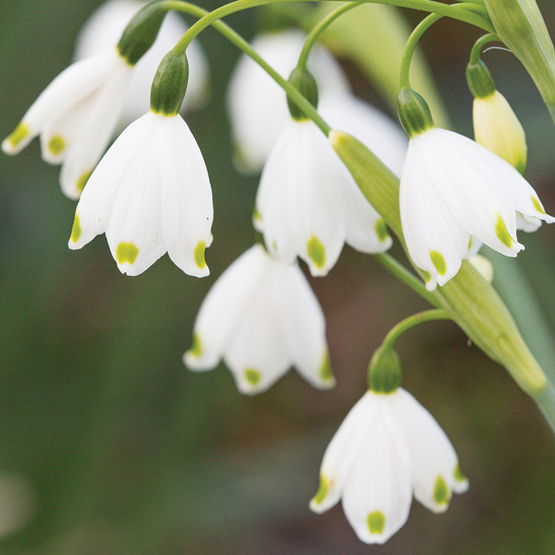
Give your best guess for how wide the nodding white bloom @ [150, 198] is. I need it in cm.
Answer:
1.7 centimetres
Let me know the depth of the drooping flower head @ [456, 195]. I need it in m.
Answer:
0.133 metres
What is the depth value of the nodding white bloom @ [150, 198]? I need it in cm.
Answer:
13.6 centimetres
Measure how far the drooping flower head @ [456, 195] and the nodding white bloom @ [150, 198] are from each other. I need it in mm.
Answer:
32 millimetres
